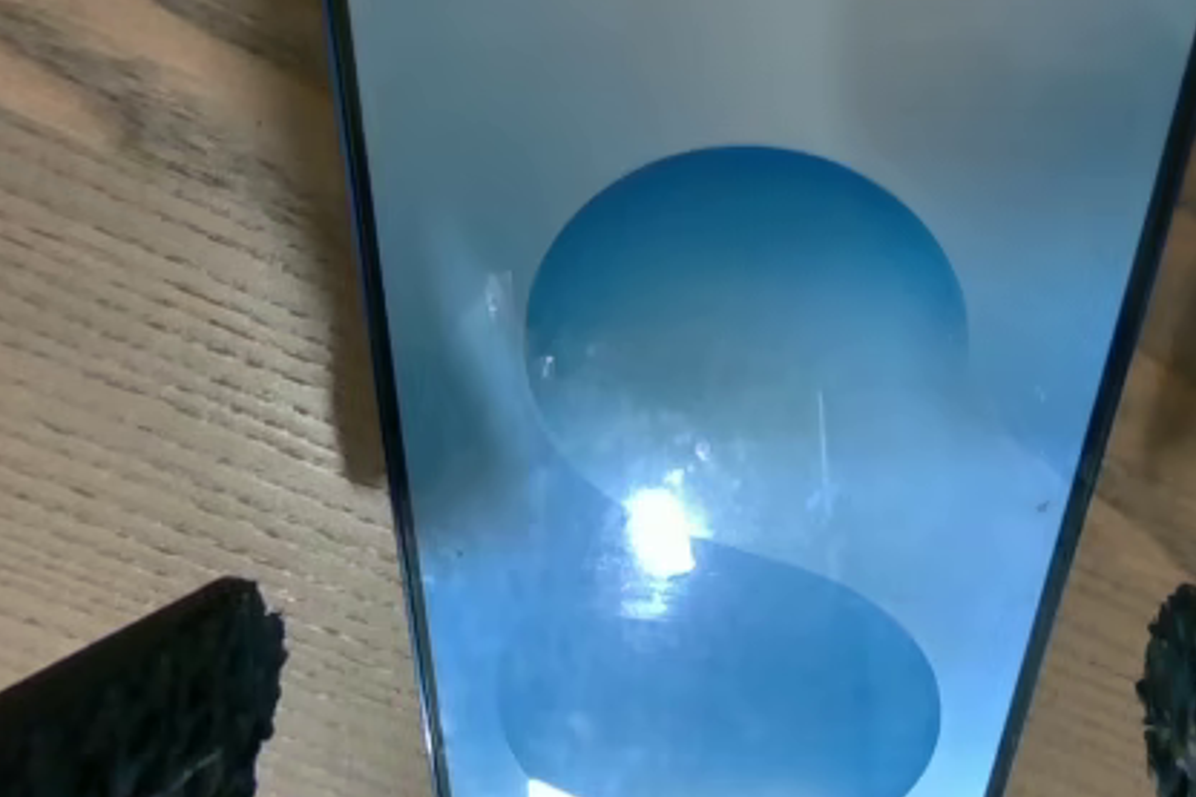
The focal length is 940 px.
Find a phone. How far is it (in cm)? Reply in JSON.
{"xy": [774, 44], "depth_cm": 8.0}
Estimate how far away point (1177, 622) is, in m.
0.092
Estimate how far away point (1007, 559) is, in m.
0.104
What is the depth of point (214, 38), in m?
0.088
